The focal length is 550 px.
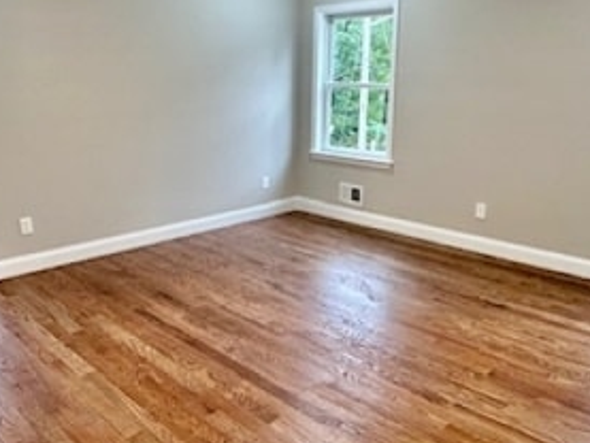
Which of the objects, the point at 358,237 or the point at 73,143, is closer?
the point at 73,143

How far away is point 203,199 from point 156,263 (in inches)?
39.5

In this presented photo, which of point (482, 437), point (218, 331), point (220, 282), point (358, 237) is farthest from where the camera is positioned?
point (358, 237)

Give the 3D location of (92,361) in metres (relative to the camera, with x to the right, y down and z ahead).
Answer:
(-1.03, 0.70, 2.80)

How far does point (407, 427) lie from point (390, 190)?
3019 millimetres

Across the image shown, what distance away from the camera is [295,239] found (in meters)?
4.91

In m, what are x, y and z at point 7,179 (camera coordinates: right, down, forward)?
(-2.03, -0.30, 3.81)

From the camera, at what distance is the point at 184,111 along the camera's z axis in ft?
15.6

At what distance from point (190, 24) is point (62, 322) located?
2.70 metres

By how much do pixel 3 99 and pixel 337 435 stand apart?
3090 millimetres

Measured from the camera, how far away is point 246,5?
4997 millimetres

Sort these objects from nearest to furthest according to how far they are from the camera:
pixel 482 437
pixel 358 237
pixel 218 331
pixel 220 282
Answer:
pixel 482 437, pixel 218 331, pixel 220 282, pixel 358 237

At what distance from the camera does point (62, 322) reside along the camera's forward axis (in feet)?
10.6

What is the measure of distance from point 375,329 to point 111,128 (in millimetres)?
2576

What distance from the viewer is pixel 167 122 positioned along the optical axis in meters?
4.65

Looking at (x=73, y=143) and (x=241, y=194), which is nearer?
(x=73, y=143)

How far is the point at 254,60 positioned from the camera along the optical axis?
205 inches

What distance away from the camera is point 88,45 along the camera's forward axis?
4.03 metres

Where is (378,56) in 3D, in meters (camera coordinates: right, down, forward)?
(0.76, -1.54, 5.09)

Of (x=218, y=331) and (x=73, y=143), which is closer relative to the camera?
(x=218, y=331)

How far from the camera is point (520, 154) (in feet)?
13.9

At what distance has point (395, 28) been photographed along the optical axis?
15.6 ft

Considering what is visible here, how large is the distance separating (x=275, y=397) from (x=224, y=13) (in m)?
3.56
